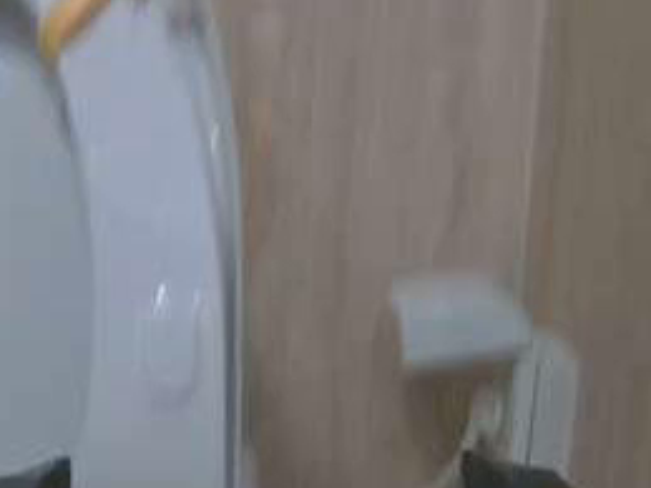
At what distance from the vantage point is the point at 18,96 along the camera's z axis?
0.541 m

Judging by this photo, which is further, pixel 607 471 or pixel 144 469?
pixel 607 471

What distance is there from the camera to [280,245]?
858 mm

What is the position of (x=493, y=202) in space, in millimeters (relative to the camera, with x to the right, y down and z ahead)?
(173, -33, 875)

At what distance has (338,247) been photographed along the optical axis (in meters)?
0.865

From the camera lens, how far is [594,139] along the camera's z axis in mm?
727

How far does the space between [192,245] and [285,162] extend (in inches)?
14.61

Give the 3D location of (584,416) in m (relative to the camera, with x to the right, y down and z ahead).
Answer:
(0.217, 0.109, 0.720)

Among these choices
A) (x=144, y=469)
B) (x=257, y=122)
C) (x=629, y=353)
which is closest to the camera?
(x=144, y=469)

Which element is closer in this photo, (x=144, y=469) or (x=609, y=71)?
(x=144, y=469)

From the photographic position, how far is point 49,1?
51.1 centimetres

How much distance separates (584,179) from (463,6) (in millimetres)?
196

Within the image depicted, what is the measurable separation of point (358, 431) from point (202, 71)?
45.4 cm

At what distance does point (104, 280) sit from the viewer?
48.0 centimetres

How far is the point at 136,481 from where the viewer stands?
47.4 cm

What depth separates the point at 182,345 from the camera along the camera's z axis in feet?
1.566

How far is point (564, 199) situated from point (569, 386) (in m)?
0.136

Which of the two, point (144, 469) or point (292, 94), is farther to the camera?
point (292, 94)

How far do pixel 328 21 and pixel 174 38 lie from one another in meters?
0.350

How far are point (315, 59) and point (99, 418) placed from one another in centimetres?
44.6

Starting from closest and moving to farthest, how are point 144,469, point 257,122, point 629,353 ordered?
point 144,469 → point 629,353 → point 257,122

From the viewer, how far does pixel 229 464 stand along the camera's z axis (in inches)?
18.65

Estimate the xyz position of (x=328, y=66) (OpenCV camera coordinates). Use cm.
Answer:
(0.0, -13.8, 84.4)
